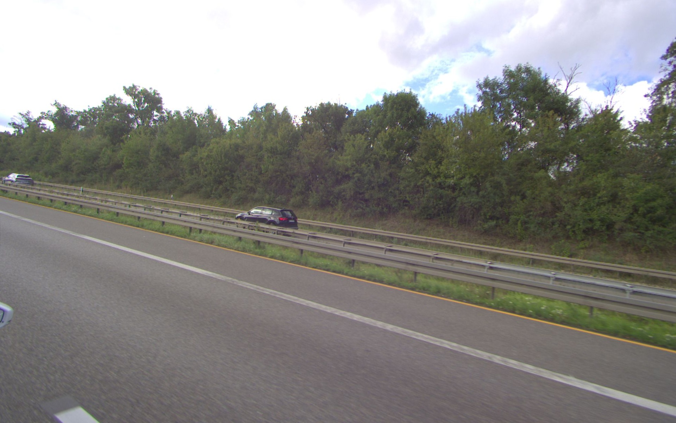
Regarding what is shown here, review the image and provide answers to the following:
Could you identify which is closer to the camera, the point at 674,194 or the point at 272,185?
the point at 674,194

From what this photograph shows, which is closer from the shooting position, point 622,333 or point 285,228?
point 622,333

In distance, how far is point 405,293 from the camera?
27.2ft

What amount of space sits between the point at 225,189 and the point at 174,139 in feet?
48.3

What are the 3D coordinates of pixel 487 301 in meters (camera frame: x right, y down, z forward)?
(3.52, 1.85, 8.26)

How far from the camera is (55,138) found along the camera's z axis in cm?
6721

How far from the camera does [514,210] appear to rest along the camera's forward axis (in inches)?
920

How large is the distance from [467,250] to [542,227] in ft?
16.4

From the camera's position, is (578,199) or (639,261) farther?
(578,199)

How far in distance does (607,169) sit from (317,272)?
22.7 metres

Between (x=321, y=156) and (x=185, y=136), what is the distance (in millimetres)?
24508

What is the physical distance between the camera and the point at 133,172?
46.9 m

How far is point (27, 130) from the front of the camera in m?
71.0

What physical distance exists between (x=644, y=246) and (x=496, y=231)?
769 centimetres

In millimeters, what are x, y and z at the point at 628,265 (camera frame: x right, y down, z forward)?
(14803, 2173, 17808)

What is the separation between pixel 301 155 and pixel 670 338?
94.3 ft

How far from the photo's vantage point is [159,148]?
45.2m

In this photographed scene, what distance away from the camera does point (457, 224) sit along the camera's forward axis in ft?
82.1

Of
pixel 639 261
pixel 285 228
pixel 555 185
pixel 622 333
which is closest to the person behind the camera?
pixel 622 333

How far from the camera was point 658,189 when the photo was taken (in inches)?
794

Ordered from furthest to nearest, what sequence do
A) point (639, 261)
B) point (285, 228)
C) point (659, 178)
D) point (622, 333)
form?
1. point (659, 178)
2. point (639, 261)
3. point (285, 228)
4. point (622, 333)

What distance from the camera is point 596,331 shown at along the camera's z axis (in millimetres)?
6989

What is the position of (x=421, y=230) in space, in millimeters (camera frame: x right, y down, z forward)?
(6074, 667, 25589)
